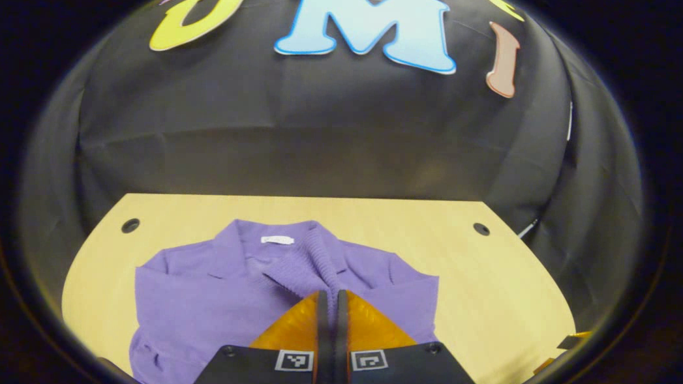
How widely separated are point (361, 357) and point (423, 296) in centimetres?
26.2

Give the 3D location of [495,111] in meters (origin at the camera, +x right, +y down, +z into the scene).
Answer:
(0.438, -0.268, 0.429)

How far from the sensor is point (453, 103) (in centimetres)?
42.3

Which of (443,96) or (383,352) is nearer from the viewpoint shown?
(383,352)

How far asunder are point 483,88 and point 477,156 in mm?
228

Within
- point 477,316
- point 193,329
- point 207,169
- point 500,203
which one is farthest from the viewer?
point 500,203

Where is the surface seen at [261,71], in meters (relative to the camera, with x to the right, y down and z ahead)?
(-0.169, -0.305, 0.363)

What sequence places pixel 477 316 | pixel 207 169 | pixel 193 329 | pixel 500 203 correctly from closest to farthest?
pixel 193 329 < pixel 477 316 < pixel 207 169 < pixel 500 203

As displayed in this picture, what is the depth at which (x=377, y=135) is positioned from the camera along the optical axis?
0.46 m

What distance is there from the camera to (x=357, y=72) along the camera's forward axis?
38.1 centimetres

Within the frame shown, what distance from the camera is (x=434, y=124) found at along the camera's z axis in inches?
17.87

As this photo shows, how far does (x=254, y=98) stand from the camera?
15.48 inches

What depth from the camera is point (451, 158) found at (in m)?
0.51

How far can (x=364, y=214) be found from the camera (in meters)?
0.48

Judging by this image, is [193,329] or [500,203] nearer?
[193,329]

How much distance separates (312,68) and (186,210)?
46.7 cm

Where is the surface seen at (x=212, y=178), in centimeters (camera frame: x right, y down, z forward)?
(-34.0, -4.4, 47.5)

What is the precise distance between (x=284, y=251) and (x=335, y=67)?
17.10 inches

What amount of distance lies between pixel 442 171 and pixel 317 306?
0.53 meters

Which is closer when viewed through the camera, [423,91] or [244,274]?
[244,274]

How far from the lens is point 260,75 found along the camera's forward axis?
0.37 metres

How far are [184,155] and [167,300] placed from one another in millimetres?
418

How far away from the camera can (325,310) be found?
0.353 ft
